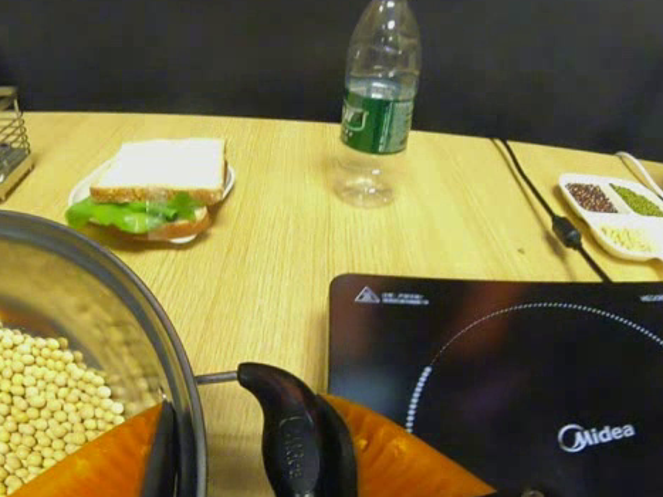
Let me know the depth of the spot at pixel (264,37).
around 21.4 in
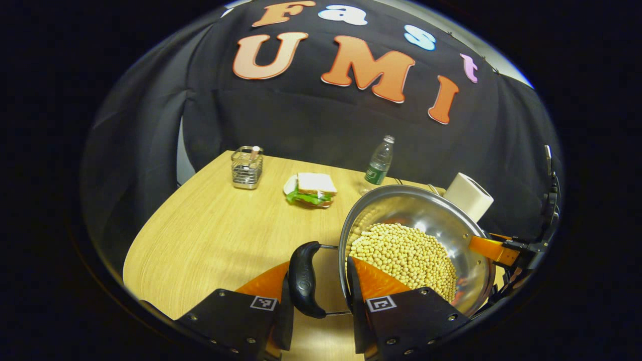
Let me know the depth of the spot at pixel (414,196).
around 9.9 in
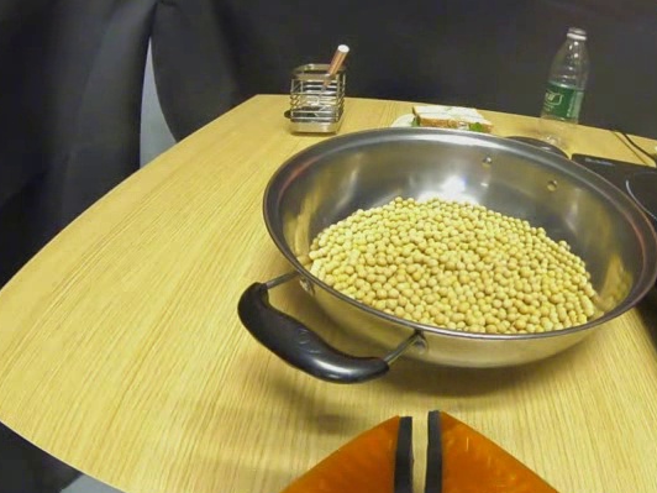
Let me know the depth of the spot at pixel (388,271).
around 10.8 in
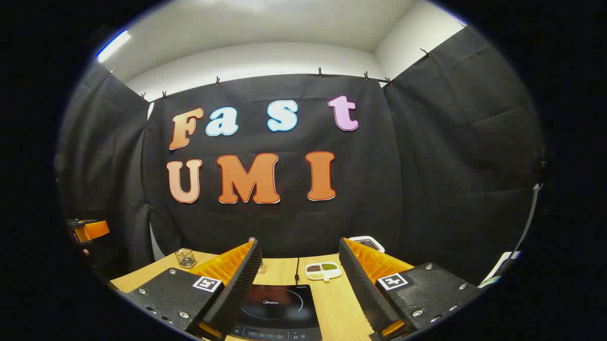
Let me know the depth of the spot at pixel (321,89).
around 40.5 in
